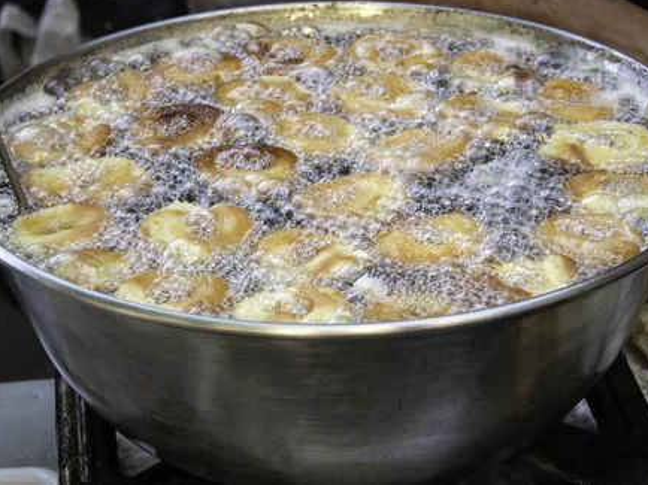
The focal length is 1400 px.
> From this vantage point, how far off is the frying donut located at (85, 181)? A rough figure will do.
roughly 42 inches
